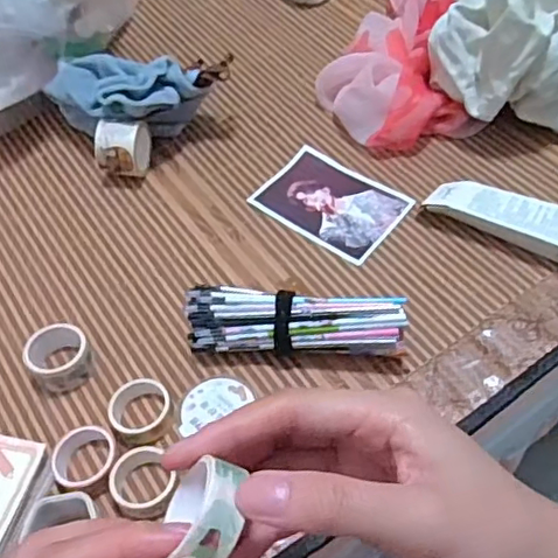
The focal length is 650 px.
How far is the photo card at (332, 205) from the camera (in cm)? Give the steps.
Edge pixels: (275, 172), (389, 235)
Actual size ≈ 9.8 cm
Size in pixels = √((389 − 275)² + (235 − 172)²) = 130 px
Depth = focal length × actual size ÷ size in pixels = 650 × 9.8 ÷ 130 = 49.0 cm
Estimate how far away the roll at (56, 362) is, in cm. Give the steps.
Edge pixels: (57, 323), (57, 393)
Actual size ≈ 4.4 cm
Size in pixels = 393 − 323 = 70 px
Depth = focal length × actual size ÷ size in pixels = 650 × 4.4 ÷ 70 = 40.9 cm
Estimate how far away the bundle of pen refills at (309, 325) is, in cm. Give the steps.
Edge pixels: (185, 318), (407, 327)
Actual size ≈ 13.9 cm
Size in pixels = √((407 − 185)² + (327 − 318)²) = 222 px
Depth = focal length × actual size ÷ size in pixels = 650 × 13.9 ÷ 222 = 40.7 cm
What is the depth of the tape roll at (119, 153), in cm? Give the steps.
Edge pixels: (93, 149), (151, 149)
Actual size ≈ 4.5 cm
Size in pixels = 151 − 93 = 58 px
Depth = focal length × actual size ÷ size in pixels = 650 × 4.5 ÷ 58 = 50.4 cm
